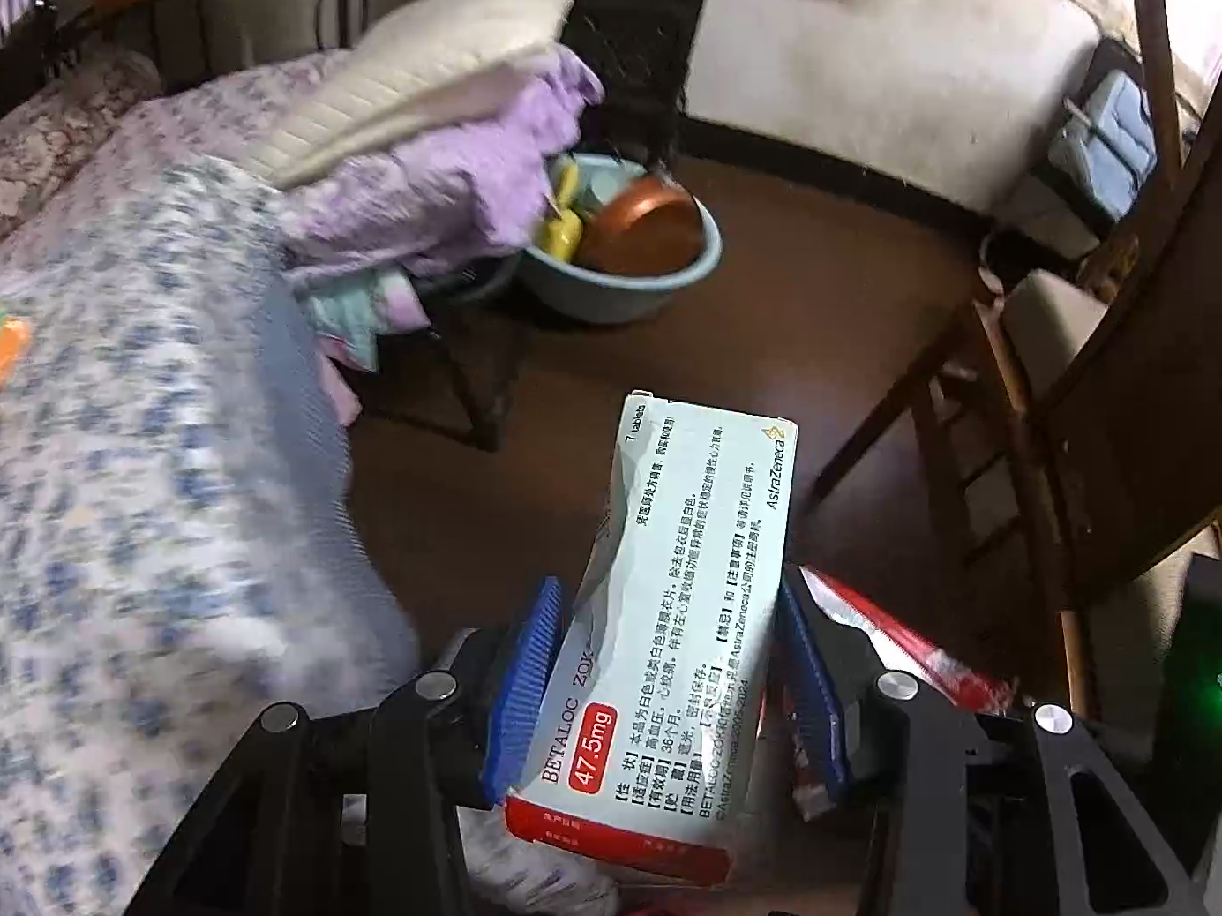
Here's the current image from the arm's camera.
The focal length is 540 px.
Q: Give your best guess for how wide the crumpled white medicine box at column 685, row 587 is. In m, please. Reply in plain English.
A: The crumpled white medicine box at column 685, row 587 is roughly 0.039 metres across.
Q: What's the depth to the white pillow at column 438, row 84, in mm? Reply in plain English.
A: Along the camera's viewing axis, the white pillow at column 438, row 84 is 383 millimetres out.
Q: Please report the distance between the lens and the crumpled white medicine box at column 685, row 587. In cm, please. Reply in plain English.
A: From where the picture was taken, the crumpled white medicine box at column 685, row 587 is about 10.8 centimetres away.
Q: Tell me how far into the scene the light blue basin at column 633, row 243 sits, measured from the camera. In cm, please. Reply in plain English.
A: In camera coordinates, the light blue basin at column 633, row 243 has a depth of 80.8 centimetres.
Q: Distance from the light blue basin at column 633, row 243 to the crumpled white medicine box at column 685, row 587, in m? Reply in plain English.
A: The real-world distance between the crumpled white medicine box at column 685, row 587 and the light blue basin at column 633, row 243 is approximately 0.782 metres.
